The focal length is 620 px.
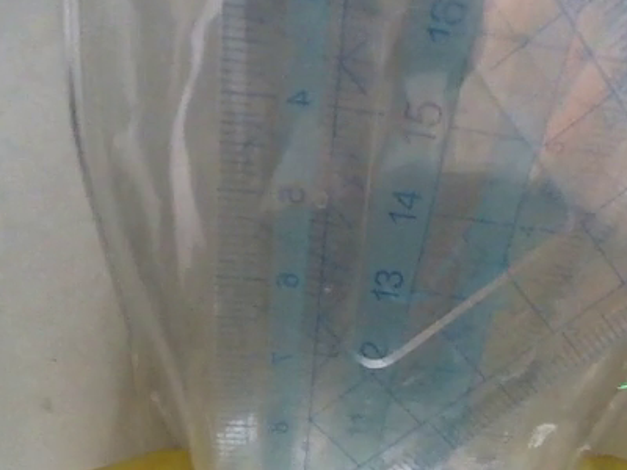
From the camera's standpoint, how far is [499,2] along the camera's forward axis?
0.214ft

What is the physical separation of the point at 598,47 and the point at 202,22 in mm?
43

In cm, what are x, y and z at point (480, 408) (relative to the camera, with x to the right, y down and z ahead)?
(2.3, 2.4, 8.4)

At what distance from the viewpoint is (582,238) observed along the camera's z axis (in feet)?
0.240

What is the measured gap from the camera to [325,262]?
7.8cm

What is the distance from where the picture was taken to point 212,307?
0.267ft

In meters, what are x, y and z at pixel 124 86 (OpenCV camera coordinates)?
(-0.021, -0.017, 0.074)

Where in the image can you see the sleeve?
(414,201)

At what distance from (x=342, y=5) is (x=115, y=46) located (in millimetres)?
26

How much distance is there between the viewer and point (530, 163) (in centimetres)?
7.1

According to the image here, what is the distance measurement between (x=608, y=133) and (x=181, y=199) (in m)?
0.051

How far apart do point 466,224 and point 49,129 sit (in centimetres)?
5.1

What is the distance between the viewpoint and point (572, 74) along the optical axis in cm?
6.7

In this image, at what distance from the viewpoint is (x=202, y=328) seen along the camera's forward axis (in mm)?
83

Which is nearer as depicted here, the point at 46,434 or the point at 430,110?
the point at 430,110

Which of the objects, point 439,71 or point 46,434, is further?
point 46,434

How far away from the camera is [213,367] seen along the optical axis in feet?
0.278
